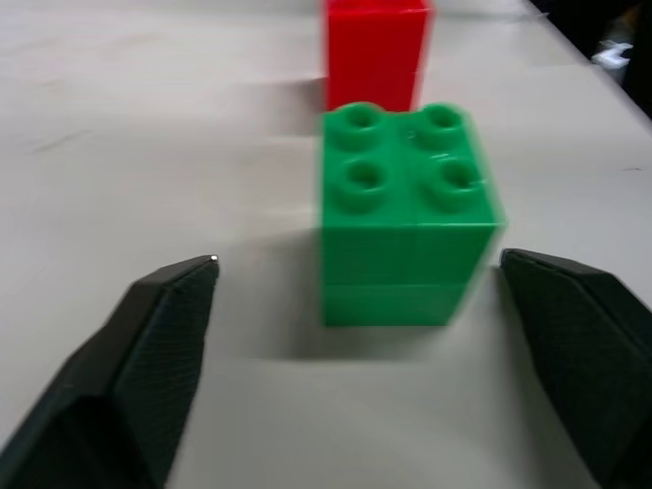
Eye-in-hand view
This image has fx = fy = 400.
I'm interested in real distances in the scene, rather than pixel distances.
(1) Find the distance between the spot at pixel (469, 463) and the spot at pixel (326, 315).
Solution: about 1.6 inches
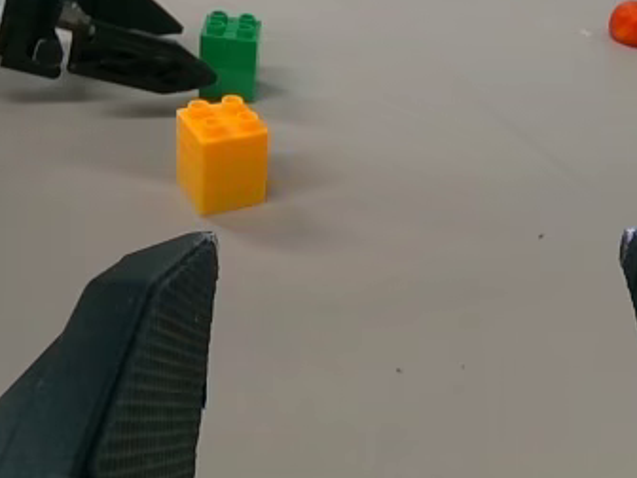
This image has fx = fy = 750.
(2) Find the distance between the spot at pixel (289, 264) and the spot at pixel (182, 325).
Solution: about 8.7 inches
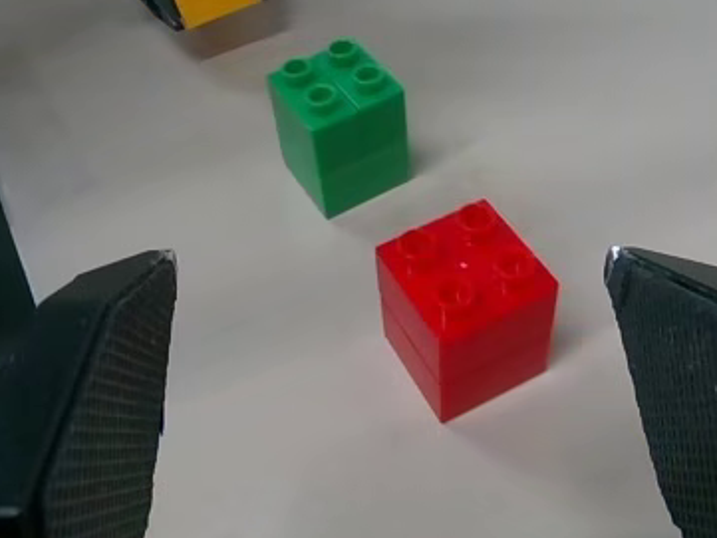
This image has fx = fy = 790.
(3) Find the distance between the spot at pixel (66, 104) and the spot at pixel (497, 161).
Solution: about 6.3 inches
